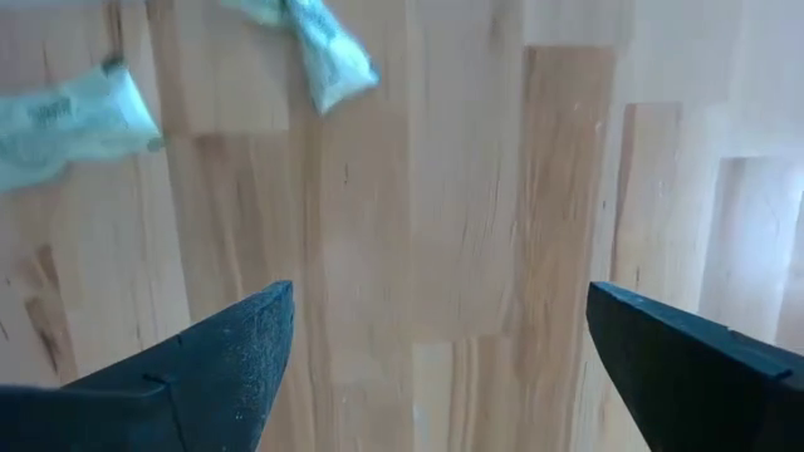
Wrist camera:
Operator: Someone faces the lens and wants the pale green packet near (79, 121). Starting from the pale green-and-white Stevia packet near (342, 73), which way should they reach, their right or left?
[1] left
[2] right
Robot: [2]
Operator: If the pale green-and-white Stevia packet near (342, 73) were knocked directly away from the pale green packet near (79, 121), would it slide toward the right or left edge of the picture?
[1] right
[2] left
Robot: [1]
